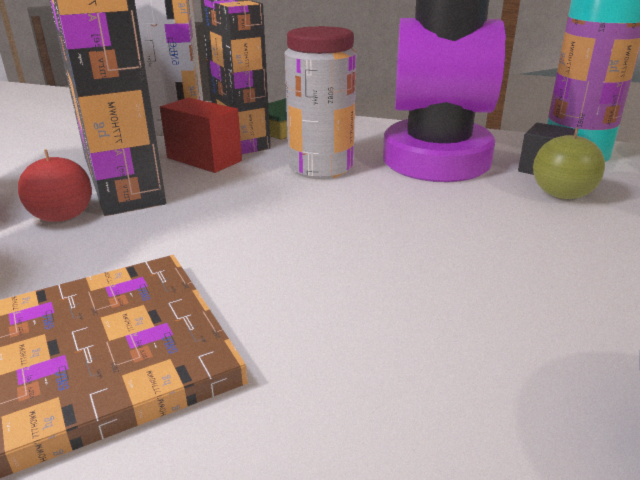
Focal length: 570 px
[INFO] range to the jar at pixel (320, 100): 55.8 cm.
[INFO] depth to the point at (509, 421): 31.4 cm.
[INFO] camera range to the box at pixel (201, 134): 60.8 cm.
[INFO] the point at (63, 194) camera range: 49.5 cm.
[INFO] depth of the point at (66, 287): 40.5 cm.
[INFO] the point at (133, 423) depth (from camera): 31.1 cm.
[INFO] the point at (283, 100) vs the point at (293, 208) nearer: The point at (293, 208).
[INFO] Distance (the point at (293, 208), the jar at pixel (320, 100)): 11.1 cm.
